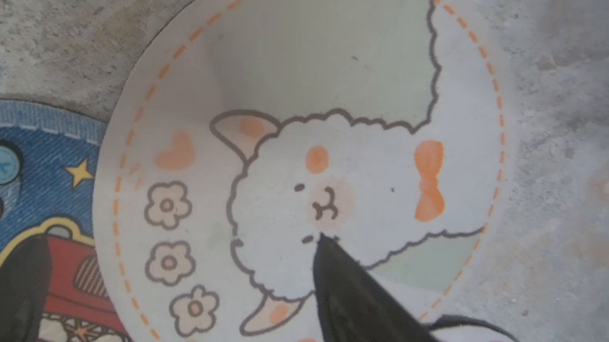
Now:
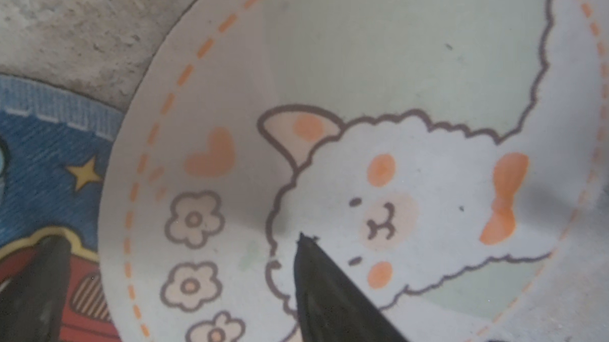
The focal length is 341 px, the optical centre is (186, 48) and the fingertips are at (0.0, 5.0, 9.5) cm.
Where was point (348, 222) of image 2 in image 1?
[296, 204]
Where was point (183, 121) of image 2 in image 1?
[152, 127]
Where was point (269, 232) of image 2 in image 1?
[230, 214]
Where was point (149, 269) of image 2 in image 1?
[134, 248]
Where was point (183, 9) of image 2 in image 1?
[146, 44]
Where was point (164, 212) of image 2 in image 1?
[143, 200]
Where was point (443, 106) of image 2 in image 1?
[359, 105]
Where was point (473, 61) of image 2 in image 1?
[378, 68]
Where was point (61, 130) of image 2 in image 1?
[60, 139]
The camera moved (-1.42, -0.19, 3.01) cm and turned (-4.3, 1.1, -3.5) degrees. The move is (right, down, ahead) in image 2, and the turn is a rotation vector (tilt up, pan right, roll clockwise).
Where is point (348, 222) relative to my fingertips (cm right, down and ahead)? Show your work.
Same point in image 1: (296, 204)
Lens distortion: small
With the camera's turn undone = (296, 204) rotated by (4.3, -1.1, 3.5) degrees = (277, 179)
Shift in x = 277 - 348 = -71 px
Pixels from centre = 277 - 186 = 91 px
Depth = (focal length * move right - pixels from centre * move ahead) / shift = (341 * (-1.42) - 91 * 3.01) / (-71) = (-484.22 - 273.91) / (-71) = -758.13 / (-71) = 10.7 cm
Right of the camera ≈ 5.1 cm
Down from the camera ≈ 5.1 cm
Offset = (right, down, depth) - fingertips = (5.1, 5.1, 10.7) - (0.0, 5.0, 9.5) = (5.1, 0.1, 1.2) cm
If I closed now, would that point be between the fingertips? no
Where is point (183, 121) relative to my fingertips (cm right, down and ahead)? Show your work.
Same point in image 1: (152, 127)
Lens distortion: small
With the camera's turn undone = (152, 127) rotated by (4.3, -1.1, 3.5) degrees = (142, 98)
Shift in x = 142 - 183 = -41 px
Pixels from centre = 142 - 186 = -44 px
Depth = (focal length * move right - pixels from centre * move ahead) / shift = (341 * (-1.42) - (-44) * 3.01) / (-41) = (-484.22 - (-132.44)) / (-41) = -351.78 / (-41) = 8.6 cm
Right of the camera = (x - centre x) * depth / focal length = (183 - 186) * 8.6 / 341 = -0.1 cm
Down from the camera = (y - centre y) * depth / focal length = (121 - 48) * 8.6 / 341 = 1.8 cm
Offset = (right, down, depth) - fingertips = (-0.1, 1.8, 8.6) - (0.0, 5.0, 9.5) = (-0.1, -3.2, -0.9) cm
If I closed now, would that point be between the fingertips? no
